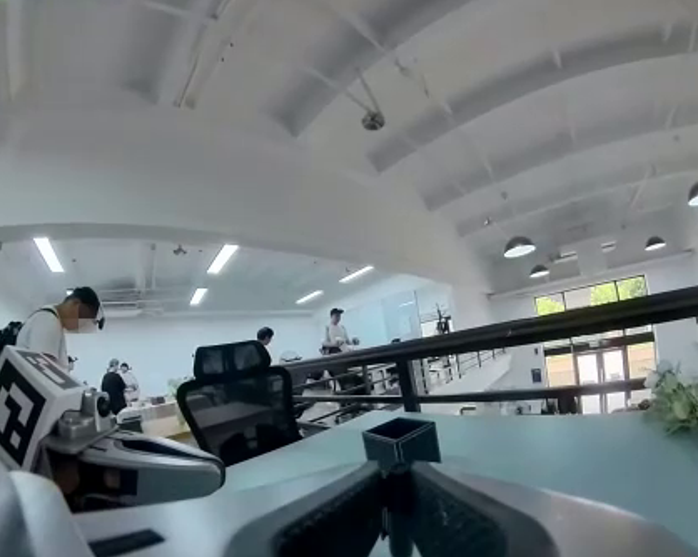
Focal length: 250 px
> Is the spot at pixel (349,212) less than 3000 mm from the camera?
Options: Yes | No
No
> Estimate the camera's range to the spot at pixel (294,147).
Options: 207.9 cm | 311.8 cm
311.8 cm
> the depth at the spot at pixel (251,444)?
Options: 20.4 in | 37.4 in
37.4 in
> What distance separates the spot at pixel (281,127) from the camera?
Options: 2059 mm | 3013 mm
3013 mm
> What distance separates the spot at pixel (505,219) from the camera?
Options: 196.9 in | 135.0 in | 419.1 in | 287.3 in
196.9 in
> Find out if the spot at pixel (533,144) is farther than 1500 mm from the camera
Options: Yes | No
Yes
